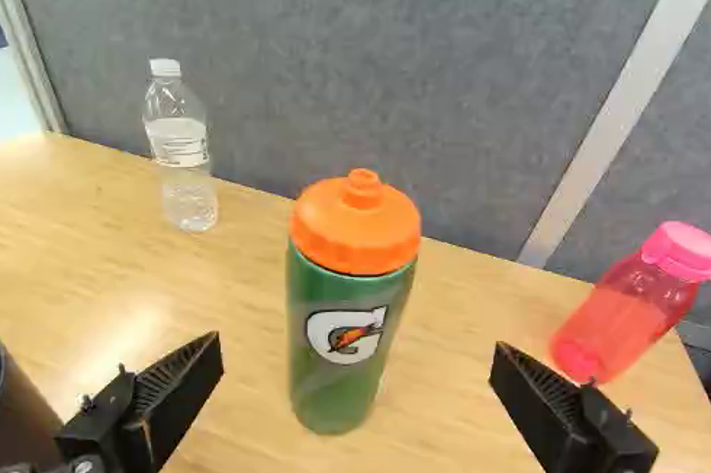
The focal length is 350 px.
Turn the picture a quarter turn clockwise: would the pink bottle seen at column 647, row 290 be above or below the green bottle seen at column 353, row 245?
Below

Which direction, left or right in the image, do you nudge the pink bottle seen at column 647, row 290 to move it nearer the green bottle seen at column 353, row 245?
Left

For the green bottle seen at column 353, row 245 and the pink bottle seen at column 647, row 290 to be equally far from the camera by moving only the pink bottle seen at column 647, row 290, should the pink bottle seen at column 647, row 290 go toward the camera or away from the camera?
Toward the camera

